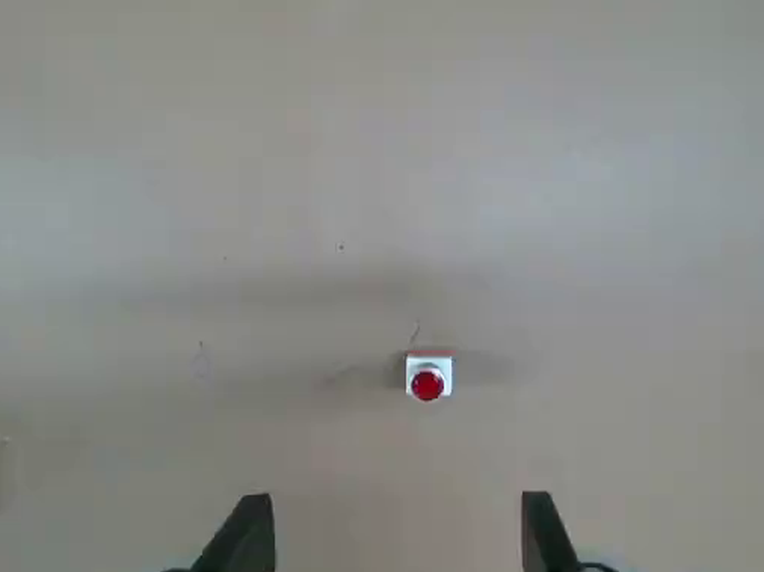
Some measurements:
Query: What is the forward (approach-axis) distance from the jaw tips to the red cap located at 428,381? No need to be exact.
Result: 11 inches
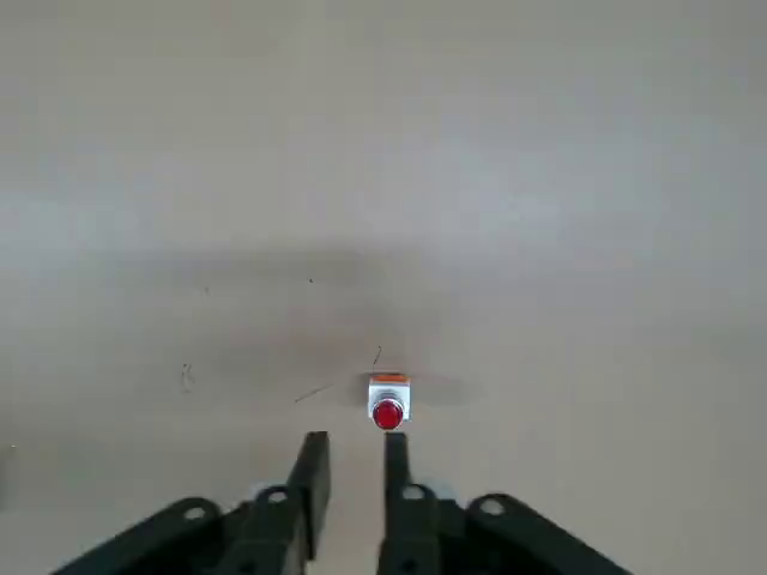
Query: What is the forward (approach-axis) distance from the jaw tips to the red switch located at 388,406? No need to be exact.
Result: 9 inches
